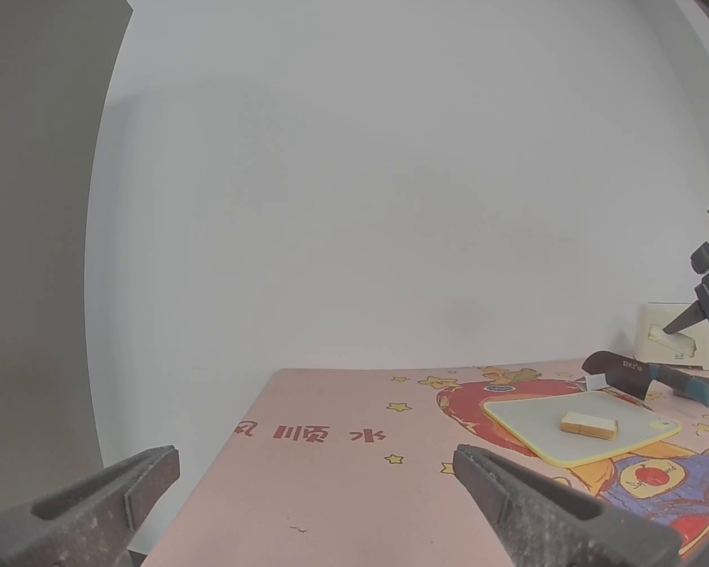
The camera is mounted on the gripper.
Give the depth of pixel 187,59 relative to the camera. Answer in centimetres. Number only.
68

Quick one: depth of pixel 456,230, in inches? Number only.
29

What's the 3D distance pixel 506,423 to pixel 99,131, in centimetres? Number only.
119

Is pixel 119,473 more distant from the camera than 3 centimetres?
Yep.

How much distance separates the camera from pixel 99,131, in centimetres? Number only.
64

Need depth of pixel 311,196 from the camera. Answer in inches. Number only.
27

